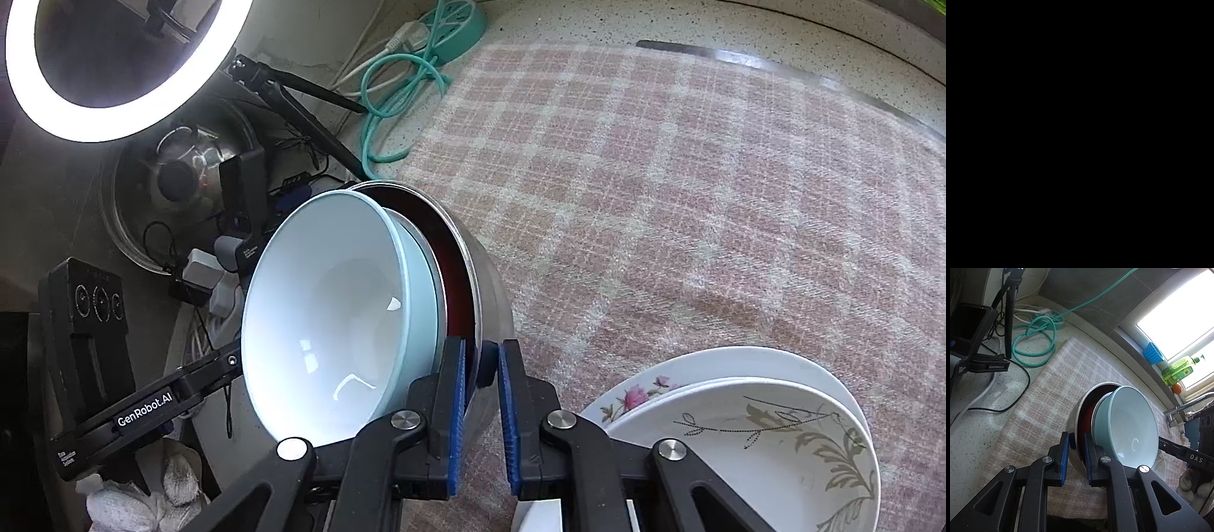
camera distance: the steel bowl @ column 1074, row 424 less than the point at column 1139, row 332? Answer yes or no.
yes
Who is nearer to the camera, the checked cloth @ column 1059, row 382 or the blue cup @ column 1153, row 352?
the checked cloth
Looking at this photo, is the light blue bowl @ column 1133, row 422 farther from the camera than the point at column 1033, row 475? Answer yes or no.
yes
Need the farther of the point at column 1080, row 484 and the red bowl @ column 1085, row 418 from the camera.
the point at column 1080, row 484
